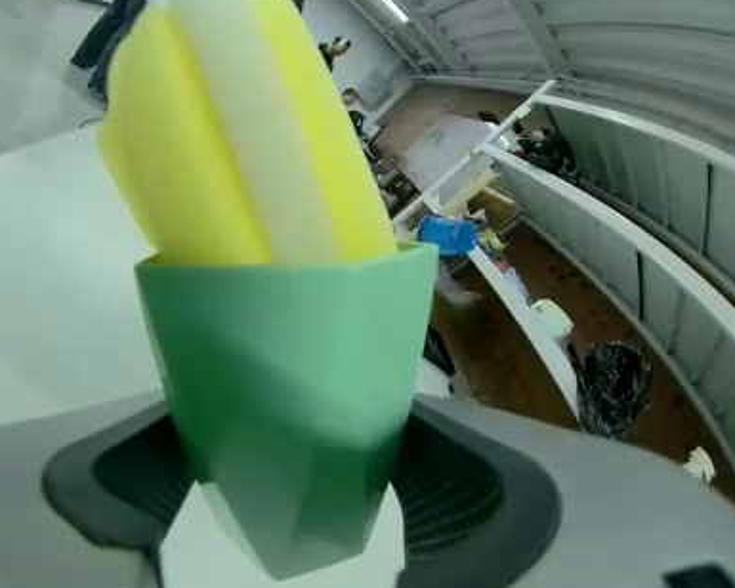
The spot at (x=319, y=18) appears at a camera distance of 359 centimeters.
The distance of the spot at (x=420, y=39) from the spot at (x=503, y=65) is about 172 centimeters.
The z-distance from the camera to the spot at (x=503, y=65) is 291 centimeters.
